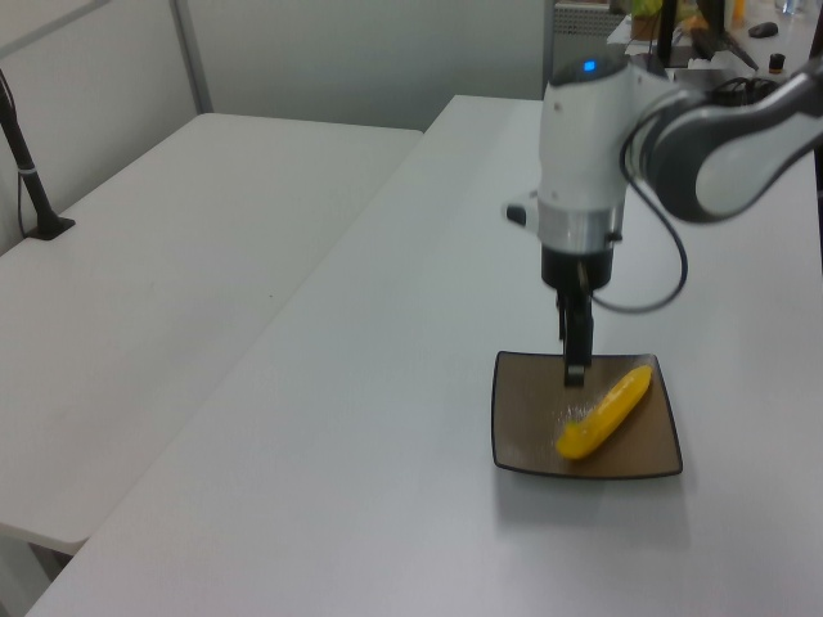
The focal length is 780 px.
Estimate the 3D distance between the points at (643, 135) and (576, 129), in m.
0.066
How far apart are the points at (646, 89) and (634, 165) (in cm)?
7.3
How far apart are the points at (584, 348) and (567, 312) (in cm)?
4.4
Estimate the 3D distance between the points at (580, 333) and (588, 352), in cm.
2.4
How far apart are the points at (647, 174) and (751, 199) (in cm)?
9.4
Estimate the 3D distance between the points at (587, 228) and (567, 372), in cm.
17.5
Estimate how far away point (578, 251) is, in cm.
80.2
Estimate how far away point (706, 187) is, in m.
0.669
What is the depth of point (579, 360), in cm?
83.0
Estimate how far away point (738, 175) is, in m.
0.666
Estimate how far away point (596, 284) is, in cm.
82.0
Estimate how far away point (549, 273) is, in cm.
82.9
